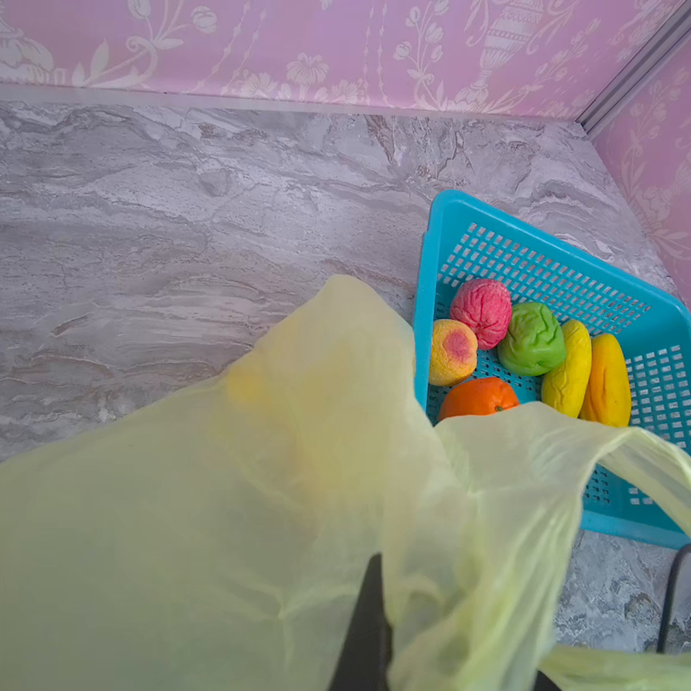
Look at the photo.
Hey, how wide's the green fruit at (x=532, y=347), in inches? 2.7 inches or so.
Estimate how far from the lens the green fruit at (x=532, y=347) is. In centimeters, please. Roughly 42.2 centimeters from the viewpoint.
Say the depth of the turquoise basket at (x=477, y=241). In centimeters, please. Maybe 41.3 centimeters.
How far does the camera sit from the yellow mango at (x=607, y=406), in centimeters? I'd say 44.5 centimeters.
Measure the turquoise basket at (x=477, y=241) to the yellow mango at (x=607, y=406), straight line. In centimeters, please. 22.6 centimeters or so.
